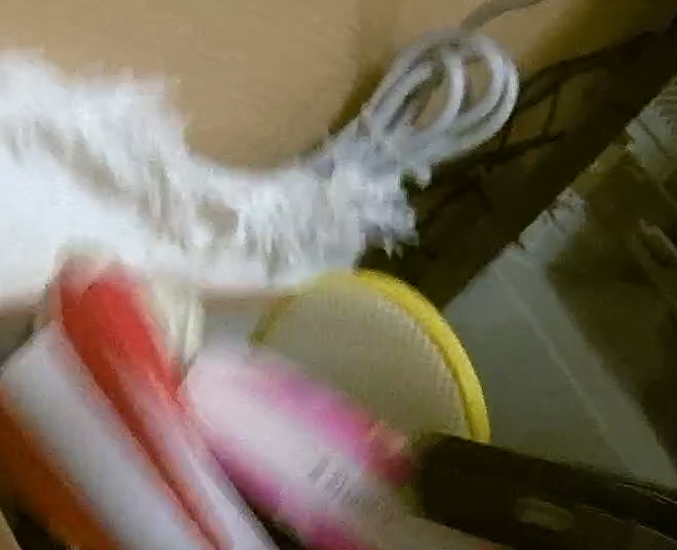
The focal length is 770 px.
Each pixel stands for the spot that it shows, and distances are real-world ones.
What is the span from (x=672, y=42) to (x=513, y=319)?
0.521ft

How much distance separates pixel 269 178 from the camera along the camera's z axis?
1.059 ft

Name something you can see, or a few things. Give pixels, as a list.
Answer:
- pink printed tissue pack [300,475]

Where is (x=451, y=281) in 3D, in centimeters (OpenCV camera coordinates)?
(5.5, 0.2, 36.8)

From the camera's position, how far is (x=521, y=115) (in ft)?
1.264

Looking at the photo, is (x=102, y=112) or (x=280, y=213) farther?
(x=280, y=213)

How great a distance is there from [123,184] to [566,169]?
0.204 metres

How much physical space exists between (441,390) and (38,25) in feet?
0.615

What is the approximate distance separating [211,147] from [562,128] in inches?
6.62

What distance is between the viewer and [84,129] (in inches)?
10.28

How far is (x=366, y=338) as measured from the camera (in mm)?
270

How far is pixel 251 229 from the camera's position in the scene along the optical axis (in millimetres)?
318

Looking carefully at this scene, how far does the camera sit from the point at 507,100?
32.9 centimetres

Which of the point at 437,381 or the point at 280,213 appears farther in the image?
the point at 280,213

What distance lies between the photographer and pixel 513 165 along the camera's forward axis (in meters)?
0.370

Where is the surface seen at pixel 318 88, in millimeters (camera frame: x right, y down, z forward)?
(-7, -87, 348)

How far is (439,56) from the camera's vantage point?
0.324 m
